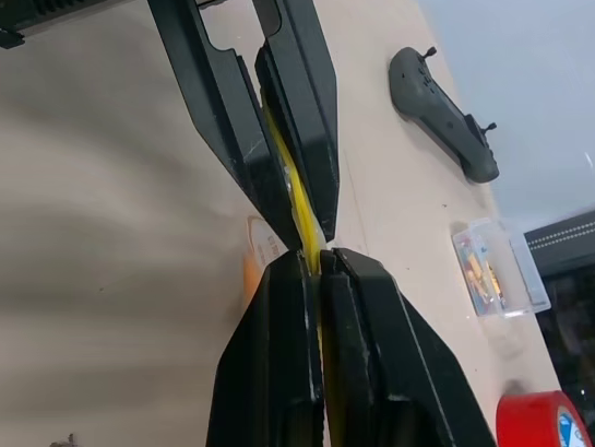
[request] i need the depth for the spot at pixel column 438, row 215
Give it in cm. No need to be exact.
[reply] Approximately 44 centimeters.
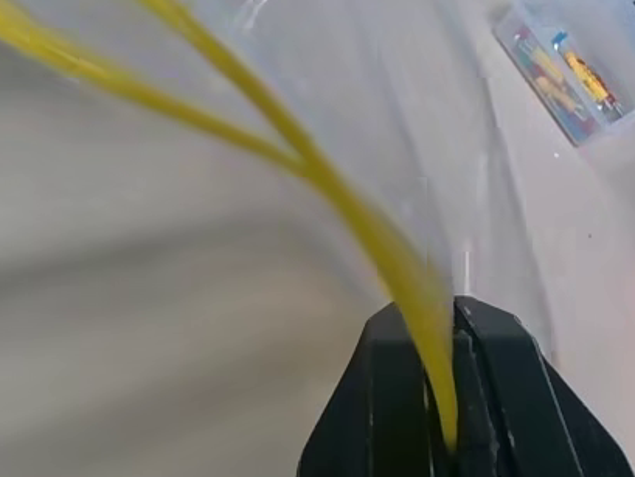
[request] i need the depth for the spot at pixel column 569, row 139
Give it in cm. No need to be exact.
[reply] Approximately 34 centimeters.
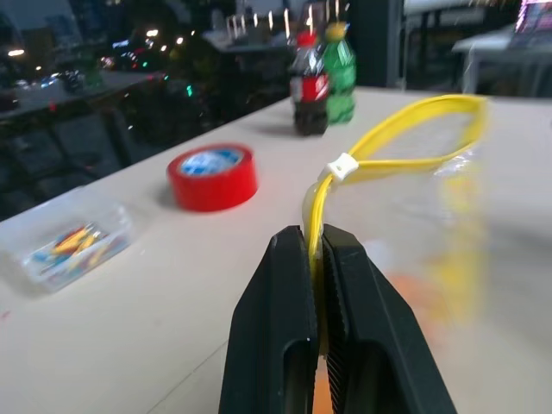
[request] i need the depth for the spot at pixel column 371, row 283
Give it in cm. No need to be exact.
[reply] Approximately 7 centimeters.
